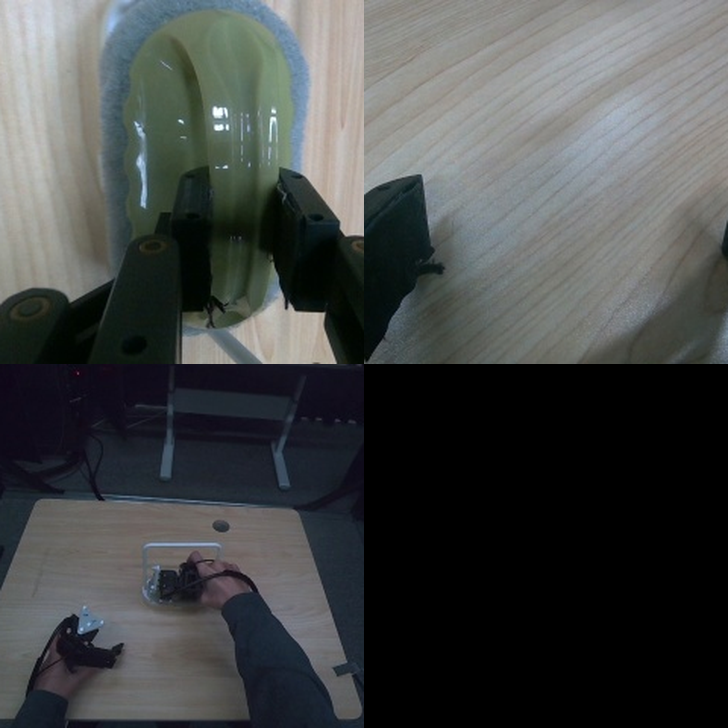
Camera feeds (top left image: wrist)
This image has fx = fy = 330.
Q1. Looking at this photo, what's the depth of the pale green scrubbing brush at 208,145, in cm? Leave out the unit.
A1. 9.1

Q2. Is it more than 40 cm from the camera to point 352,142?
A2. No.

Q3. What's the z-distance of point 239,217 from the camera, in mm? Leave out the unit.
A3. 93

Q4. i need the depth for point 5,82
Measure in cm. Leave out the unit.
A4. 13.0

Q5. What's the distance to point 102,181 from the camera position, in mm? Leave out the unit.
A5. 154

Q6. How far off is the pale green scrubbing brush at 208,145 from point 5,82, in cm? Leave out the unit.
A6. 8.8

